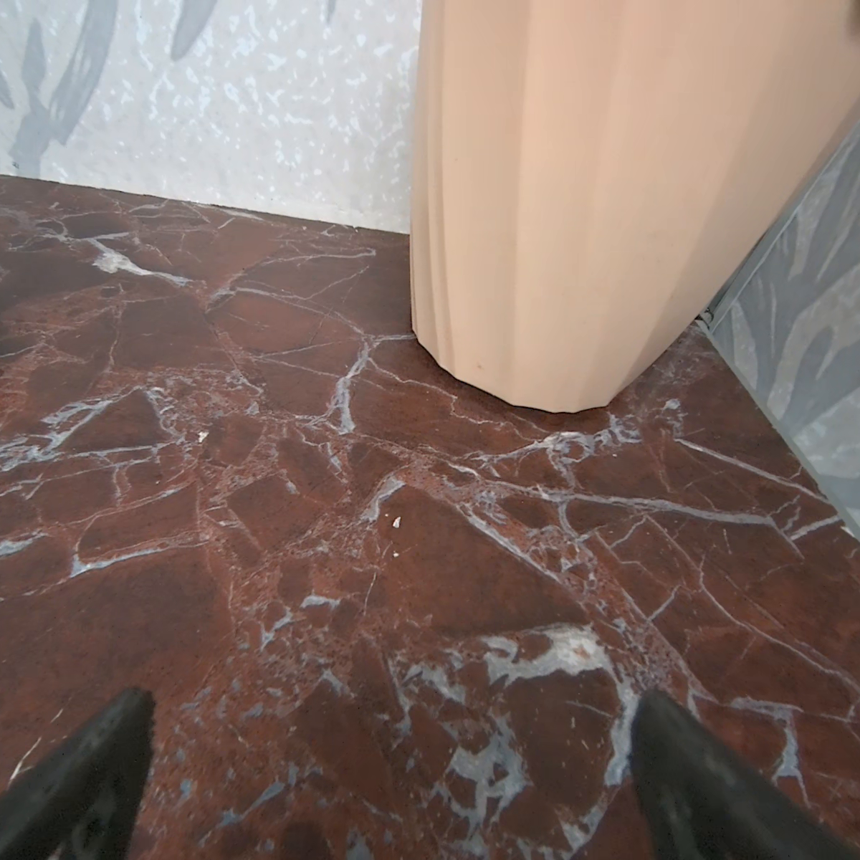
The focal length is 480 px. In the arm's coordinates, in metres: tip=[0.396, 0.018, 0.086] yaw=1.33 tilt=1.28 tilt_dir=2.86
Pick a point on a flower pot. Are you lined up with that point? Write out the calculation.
Flower pot: pixel (626, 130)
Going straight down, the gripper lands at: (355, 806)
Offset right in the picture: about 0.073 m
Offset up in the picture: about 0.156 m
Picture right, in the arm's axes = (cos(yaw), sin(yaw)) = (cos(1.33), sin(1.33)) = (0.238, 0.971)
Picture up, in the arm's axes = (-sin(yaw), cos(yaw)) = (-0.971, 0.238)
Move = offset right * picture right + offset up * picture up = 0.073 * (0.238, 0.971) + 0.156 * (-0.971, 0.238) = (-0.134, 0.108) m
Target = tip + move = (0.396, 0.018) + (-0.134, 0.108) = (0.262, 0.126) m
Distance to move = sqrt((-0.134)^2 + 0.108^2) = 0.172 m
Lined up (within 0.02 m)? 0.172 >= 0.02, so no
